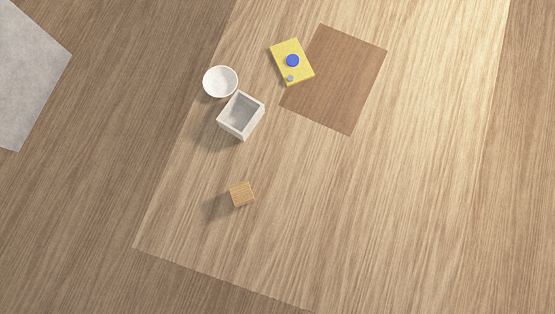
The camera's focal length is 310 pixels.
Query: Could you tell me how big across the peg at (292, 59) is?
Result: 40 millimetres.
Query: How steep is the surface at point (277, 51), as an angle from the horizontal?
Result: 0 degrees.
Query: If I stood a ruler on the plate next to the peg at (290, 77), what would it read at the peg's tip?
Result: 10 millimetres.
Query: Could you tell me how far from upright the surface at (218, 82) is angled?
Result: 90 degrees.
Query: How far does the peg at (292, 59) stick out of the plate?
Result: 8 millimetres.
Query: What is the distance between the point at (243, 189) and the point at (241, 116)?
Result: 220 millimetres.
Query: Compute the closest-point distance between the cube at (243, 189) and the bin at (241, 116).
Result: 116 millimetres.
